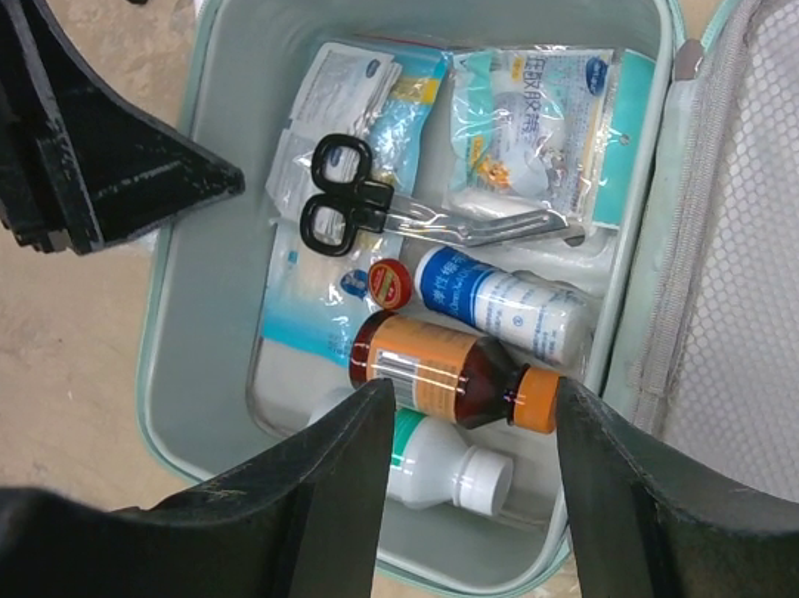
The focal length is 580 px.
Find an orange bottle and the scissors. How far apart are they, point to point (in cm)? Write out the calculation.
Orange bottle: at (457, 377), depth ≈ 25.9 cm
Scissors: at (362, 204), depth ≈ 29.3 cm
Gap in the image plane ≈ 9.7 cm
Depth gap = 29.3 - 25.9 = 3.4 cm
Distance = √(gap in the image plane² + depth gap²) = √(9.7² + 3.4²) = 10.3 cm
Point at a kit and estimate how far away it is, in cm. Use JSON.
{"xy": [765, 330], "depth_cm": 19.2}
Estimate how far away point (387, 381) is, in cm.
14.4
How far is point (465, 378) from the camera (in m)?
0.258
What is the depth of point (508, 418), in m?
0.263
